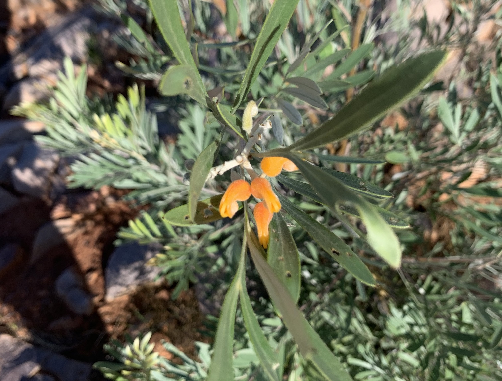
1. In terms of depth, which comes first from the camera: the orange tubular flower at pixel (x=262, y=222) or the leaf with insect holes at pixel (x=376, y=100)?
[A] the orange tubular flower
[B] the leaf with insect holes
B
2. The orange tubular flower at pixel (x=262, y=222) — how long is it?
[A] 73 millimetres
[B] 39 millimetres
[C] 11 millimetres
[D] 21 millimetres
D
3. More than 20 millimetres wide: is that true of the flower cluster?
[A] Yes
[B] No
A
